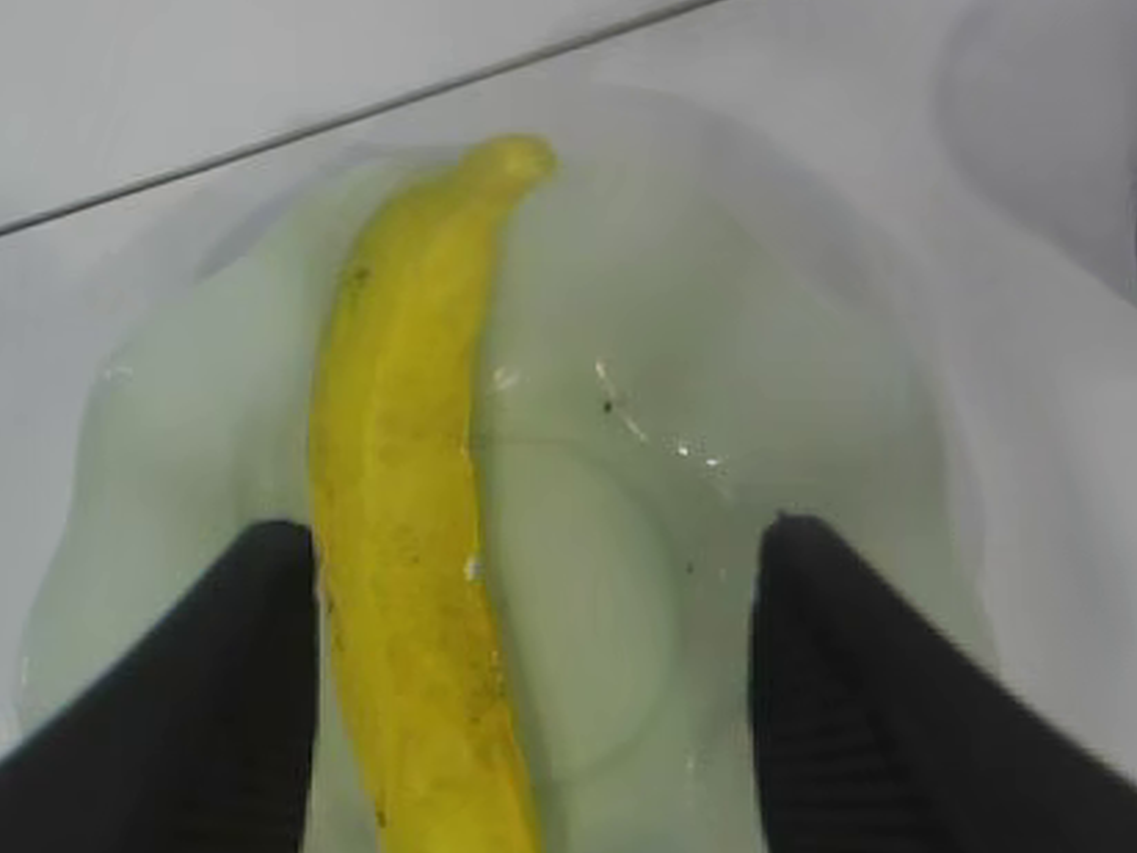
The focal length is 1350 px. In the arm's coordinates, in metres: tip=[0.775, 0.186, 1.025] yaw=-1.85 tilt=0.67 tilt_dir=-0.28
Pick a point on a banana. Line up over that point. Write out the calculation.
Banana: at (412, 556)
Where the gripper would land: (516, 663)
Offset right in the picture: about -0.025 m
Offset up in the picture: about 0.024 m
Picture right, in the arm's axes = (cos(yaw), sin(yaw)) = (cos(-1.85), sin(-1.85)) = (-0.276, -0.961)
Picture up, in the arm's axes = (-sin(yaw), cos(yaw)) = (0.961, -0.276)
Move = offset right * picture right + offset up * picture up = -0.025 * (-0.276, -0.961) + 0.024 * (0.961, -0.276) = (0.030, 0.017) m
Target = tip + move = (0.775, 0.186) + (0.030, 0.017) = (0.805, 0.203) m
Distance to move = sqrt(0.030^2 + 0.017^2) = 0.034 m
Already lined up (within 0.02 m)? 0.034 >= 0.02, so no
